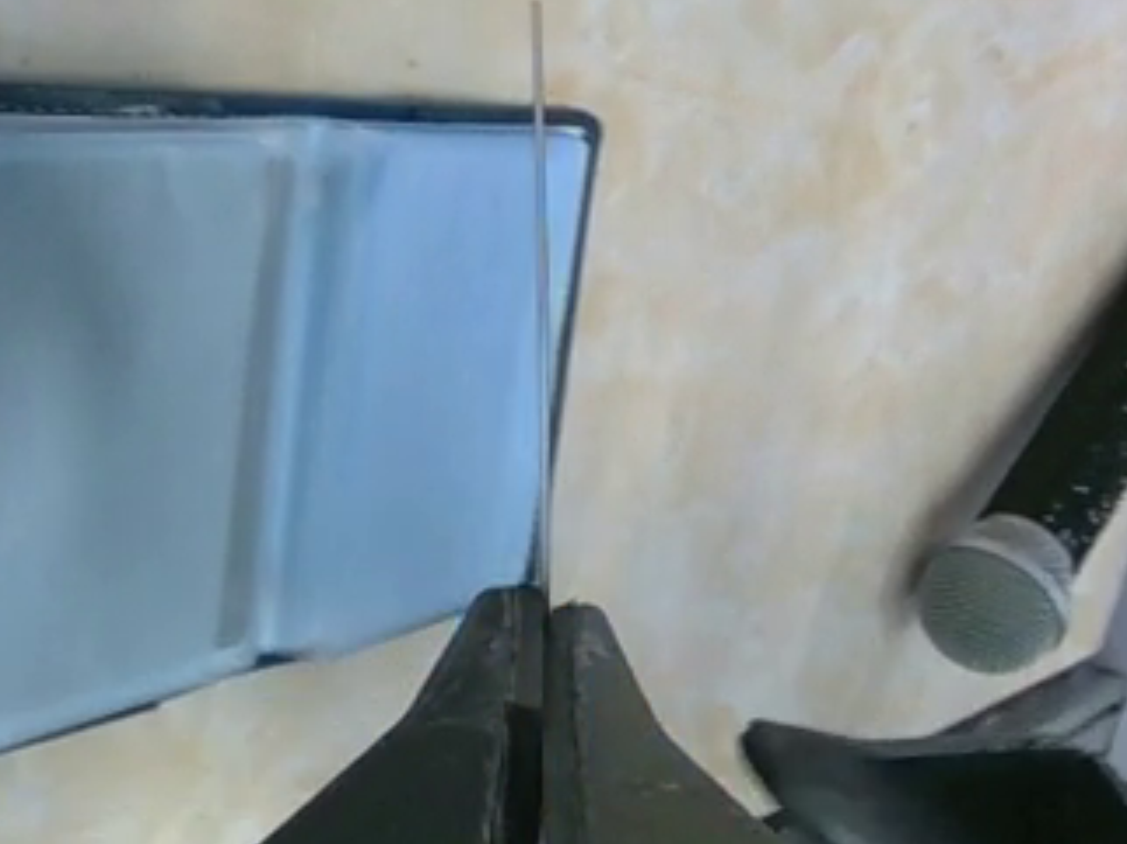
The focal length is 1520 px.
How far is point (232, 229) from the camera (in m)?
0.236
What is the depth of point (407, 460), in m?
0.286
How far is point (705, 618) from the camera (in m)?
0.418
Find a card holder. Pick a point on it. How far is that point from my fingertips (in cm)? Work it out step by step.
Where the fingertips would meet: at (535, 639), depth ≈ 14.9 cm
Card holder: at (145, 474), depth ≈ 23.8 cm
Ahead = object depth - fingertip depth = 23.8 - 14.9 = 8.9 cm
Right of the fingertips ≈ -6.1 cm
Down from the fingertips ≈ -1.4 cm
Straight-line distance = √(ahead² + right² + down²) = √(8.9² + (-6.1)² + (-1.4)²) = 10.9 cm
